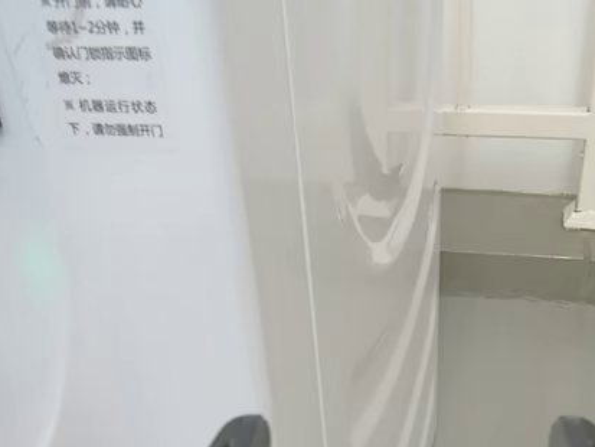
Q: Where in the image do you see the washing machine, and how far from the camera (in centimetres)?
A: (115, 235), 23.4 cm
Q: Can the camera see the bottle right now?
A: No
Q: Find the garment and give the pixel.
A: The camera can't see the garment from here.
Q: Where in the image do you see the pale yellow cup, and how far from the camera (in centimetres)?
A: I can't answer that: there isn't a pale yellow cup in the photo.
